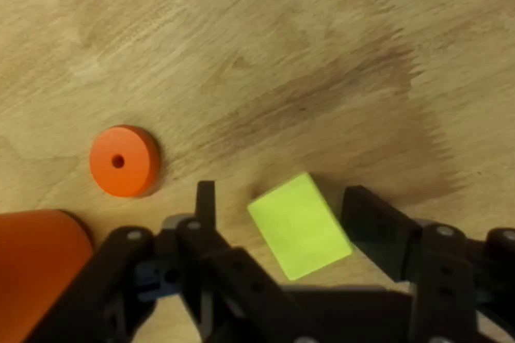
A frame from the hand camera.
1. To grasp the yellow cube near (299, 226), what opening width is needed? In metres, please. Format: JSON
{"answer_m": 0.029}
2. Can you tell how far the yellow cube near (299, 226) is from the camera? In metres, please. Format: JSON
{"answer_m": 0.152}
